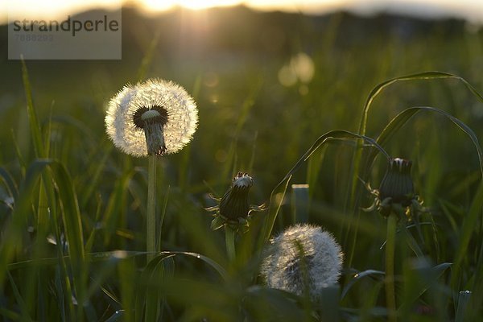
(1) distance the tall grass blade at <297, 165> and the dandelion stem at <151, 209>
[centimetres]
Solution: Straight line: 7.2 centimetres.
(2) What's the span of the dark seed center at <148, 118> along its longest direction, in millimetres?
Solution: Roughly 17 millimetres.
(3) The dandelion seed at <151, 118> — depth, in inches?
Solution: Somewhere near 18.8 inches.
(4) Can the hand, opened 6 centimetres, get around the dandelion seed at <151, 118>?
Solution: Yes
